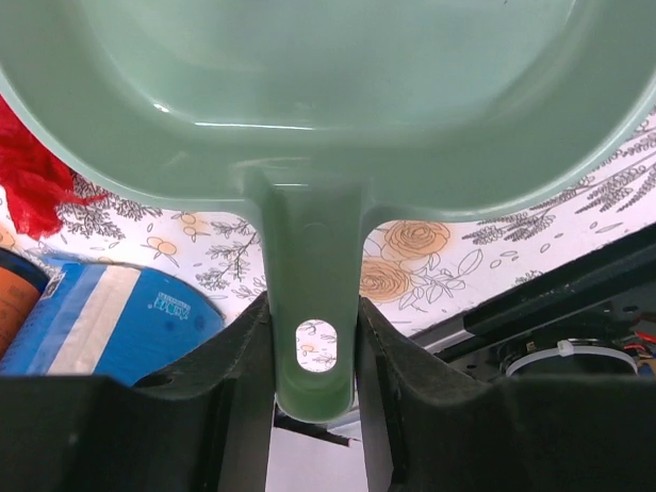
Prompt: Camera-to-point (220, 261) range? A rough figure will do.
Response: around 213 mm

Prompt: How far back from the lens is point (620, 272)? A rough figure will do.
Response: around 194 mm

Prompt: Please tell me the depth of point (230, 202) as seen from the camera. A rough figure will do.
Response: around 102 mm

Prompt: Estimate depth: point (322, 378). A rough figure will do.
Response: around 127 mm

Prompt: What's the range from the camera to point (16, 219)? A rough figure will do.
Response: around 164 mm

